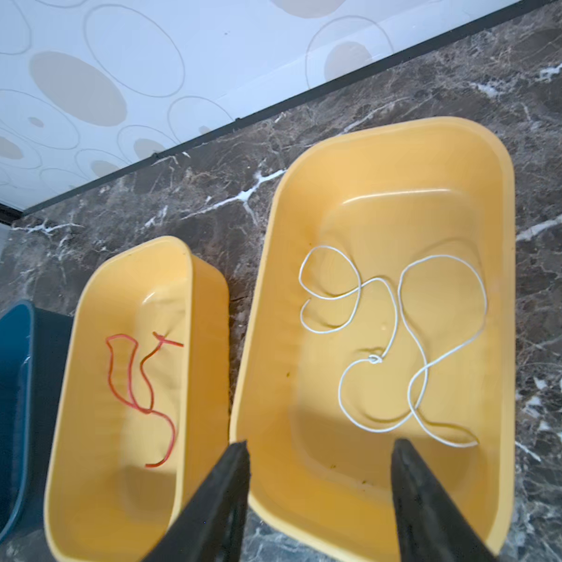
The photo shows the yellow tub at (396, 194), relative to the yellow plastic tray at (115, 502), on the right.
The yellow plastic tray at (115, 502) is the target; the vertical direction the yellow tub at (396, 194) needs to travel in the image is down.
